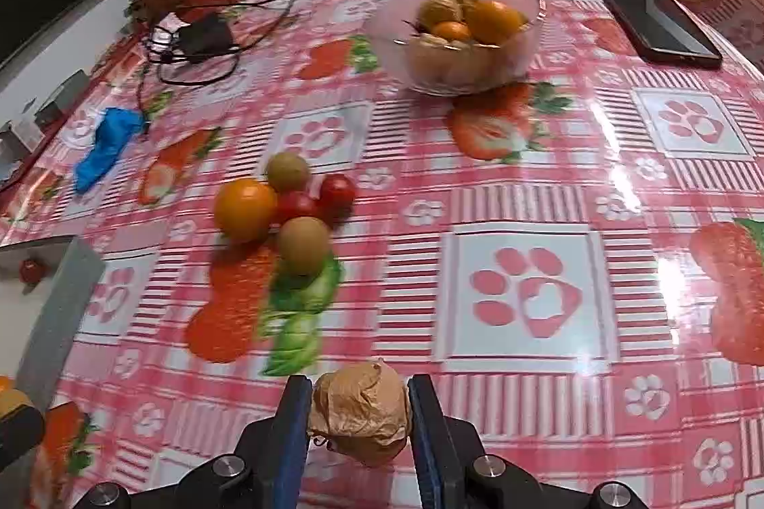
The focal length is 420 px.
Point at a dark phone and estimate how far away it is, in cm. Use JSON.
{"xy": [658, 26], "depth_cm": 23.4}
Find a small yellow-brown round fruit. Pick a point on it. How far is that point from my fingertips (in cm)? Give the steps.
Where the fingertips would meet: at (362, 394), depth ≈ 12.9 cm
Small yellow-brown round fruit: at (304, 246), depth ≈ 19.1 cm
Forward = object depth - fingertip depth = 19.1 - 12.9 = 6.2 cm
Right of the fingertips ≈ -2.6 cm
Down from the fingertips ≈ -5.2 cm
Distance = sqrt(forward^2 + right^2 + down^2) = sqrt(6.2^2 + (-2.6)^2 + (-5.2)^2) = 8.5 cm
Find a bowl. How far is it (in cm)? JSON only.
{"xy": [469, 68], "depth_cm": 22.1}
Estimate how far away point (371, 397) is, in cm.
10.9
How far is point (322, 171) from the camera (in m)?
0.248
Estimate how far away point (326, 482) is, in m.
0.147
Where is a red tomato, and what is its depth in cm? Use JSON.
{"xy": [292, 203], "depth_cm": 21.0}
